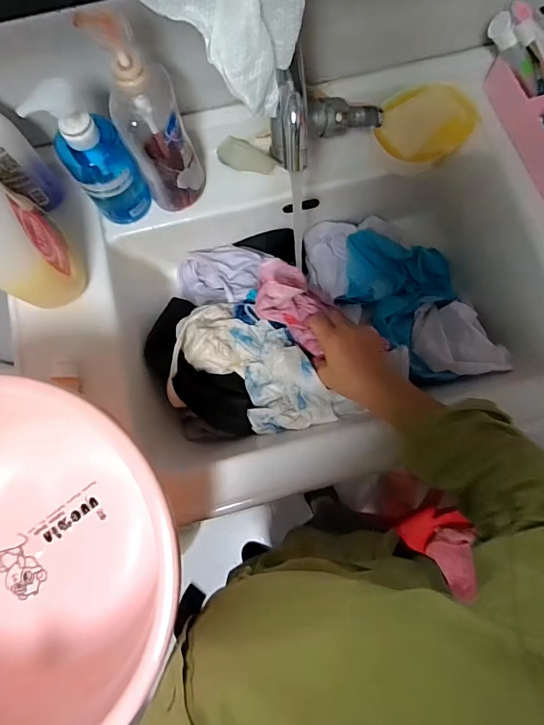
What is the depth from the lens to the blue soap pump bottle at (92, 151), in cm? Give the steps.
Opposite edges: (38, 85), (147, 215)
True span across the view ≈ 19.4 cm
Span in the image = √((147 − 38)² + (215 − 85)²) = 170 px
Focal length ≈ 430 px
Distance = focal length × true span ÷ span in the image = 430 × 19.4 ÷ 170 = 49.1 cm
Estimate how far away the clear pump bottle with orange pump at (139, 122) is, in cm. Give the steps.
Opposite edges: (105, 11), (183, 210)
True span across the view ≈ 23.3 cm
Span in the image = √((183 − 105)² + (210 − 11)²) = 214 px
Distance = focal length × true span ÷ span in the image = 430 × 23.3 ÷ 214 = 46.8 cm
